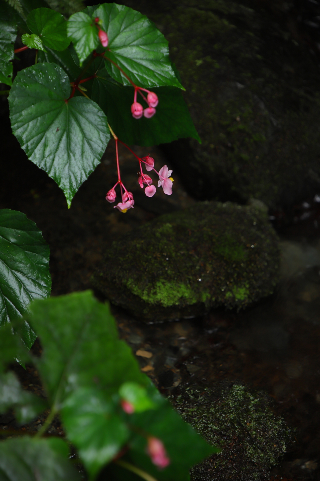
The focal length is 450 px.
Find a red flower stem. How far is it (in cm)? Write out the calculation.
Location: (120, 70)
Edges: (103, 54), (137, 87)
Span in the image = √((137 - 103)² + (87 - 54)²) = 47 px
True span ≈ 4.2 cm
Distance = focal length × true span / span in the image = 450 × 4.2 / 47 = 40.2 cm
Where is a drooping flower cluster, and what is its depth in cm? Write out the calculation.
Location: (141, 180)
Edges: (105, 196), (168, 168)
Span in the image = √((168 - 105)² + (196 - 168)²) = 69 px
True span ≈ 6.7 cm
Distance = focal length × true span / span in the image = 450 × 6.7 / 69 = 43.7 cm
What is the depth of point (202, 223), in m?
0.807
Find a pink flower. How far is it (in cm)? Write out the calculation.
Location: (165, 180)
Edges: (163, 165), (168, 194)
Span in the image = √((168 - 163)² + (194 - 165)²) = 29 px
True span ≈ 2.9 cm
Distance = focal length × true span / span in the image = 450 × 2.9 / 29 = 45.0 cm
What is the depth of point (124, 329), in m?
0.715
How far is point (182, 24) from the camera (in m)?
0.976
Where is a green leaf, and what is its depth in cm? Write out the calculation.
Location: (57, 126)
Edges: (27, 68), (85, 179)
Span in the image = √((85 - 27)² + (179 - 68)²) = 125 px
True span ≈ 11.6 cm
Distance = focal length × true span / span in the image = 450 × 11.6 / 125 = 41.8 cm
